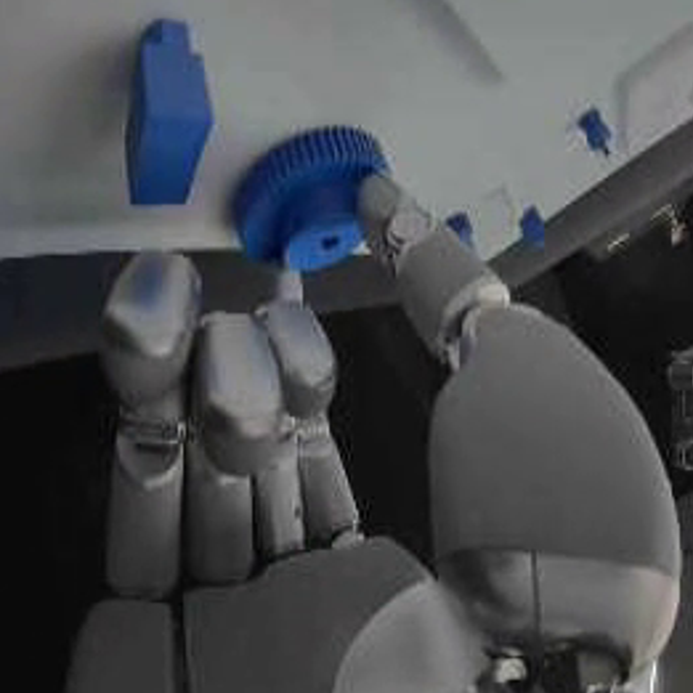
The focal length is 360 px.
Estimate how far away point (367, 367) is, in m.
0.790
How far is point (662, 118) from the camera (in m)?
0.186
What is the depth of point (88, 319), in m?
0.147
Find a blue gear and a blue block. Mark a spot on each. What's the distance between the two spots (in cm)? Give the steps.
Blue gear: at (296, 205), depth: about 11.2 cm
Blue block: at (168, 126), depth: about 5.1 cm
Gap in the image plane: about 1.2 cm
Depth gap = 11.2 - 5.1 = 6.1 cm
Distance = sqrt(gap in the image plane^2 + depth gap^2) = sqrt(1.2^2 + 6.1^2) = 6.2 cm
